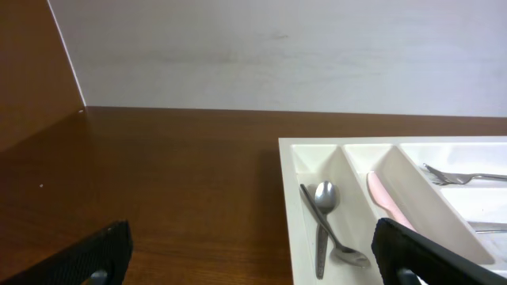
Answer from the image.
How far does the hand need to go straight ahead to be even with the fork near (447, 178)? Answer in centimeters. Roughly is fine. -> 25 centimeters
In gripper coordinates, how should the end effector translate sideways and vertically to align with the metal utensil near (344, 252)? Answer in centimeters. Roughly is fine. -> 10 centimeters right, 16 centimeters down
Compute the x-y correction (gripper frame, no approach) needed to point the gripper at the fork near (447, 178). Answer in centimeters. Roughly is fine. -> 29 centimeters right, 14 centimeters down
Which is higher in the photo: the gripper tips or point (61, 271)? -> the gripper tips
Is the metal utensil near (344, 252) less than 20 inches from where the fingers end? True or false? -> true
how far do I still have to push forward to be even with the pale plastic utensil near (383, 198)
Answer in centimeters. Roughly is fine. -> 21 centimeters
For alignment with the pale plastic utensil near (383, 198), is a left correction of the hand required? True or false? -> false
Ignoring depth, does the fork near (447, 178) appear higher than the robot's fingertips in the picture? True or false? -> true
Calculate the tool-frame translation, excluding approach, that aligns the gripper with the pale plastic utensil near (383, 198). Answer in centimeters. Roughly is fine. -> 17 centimeters right, 15 centimeters down
